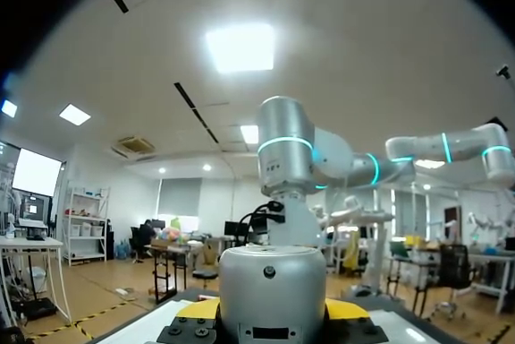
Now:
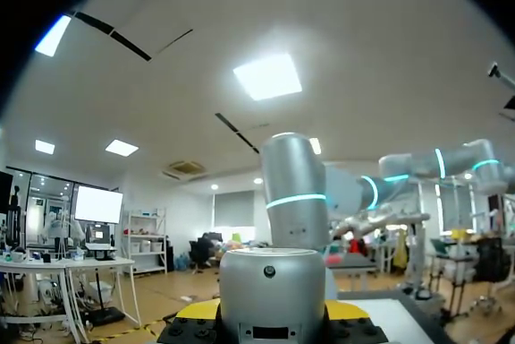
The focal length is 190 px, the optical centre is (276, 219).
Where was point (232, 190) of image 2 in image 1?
[180, 175]
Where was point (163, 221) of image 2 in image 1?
[106, 203]
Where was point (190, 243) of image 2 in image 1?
[132, 229]
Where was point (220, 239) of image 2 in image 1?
[162, 227]
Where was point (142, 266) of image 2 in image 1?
[81, 252]
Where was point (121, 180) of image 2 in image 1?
[70, 153]
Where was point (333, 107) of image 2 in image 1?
[301, 94]
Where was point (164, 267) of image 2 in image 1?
[103, 254]
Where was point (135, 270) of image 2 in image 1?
[73, 256]
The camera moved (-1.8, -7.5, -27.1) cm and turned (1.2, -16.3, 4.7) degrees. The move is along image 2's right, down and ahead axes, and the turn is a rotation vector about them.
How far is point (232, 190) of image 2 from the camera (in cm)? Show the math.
In image 1: (180, 175)
Lens distortion: too large to triangulate
Depth by eye ≈ 575.7 cm
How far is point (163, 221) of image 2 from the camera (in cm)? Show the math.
In image 1: (106, 203)
Lens distortion: too large to triangulate
Depth by eye ≈ 459.1 cm
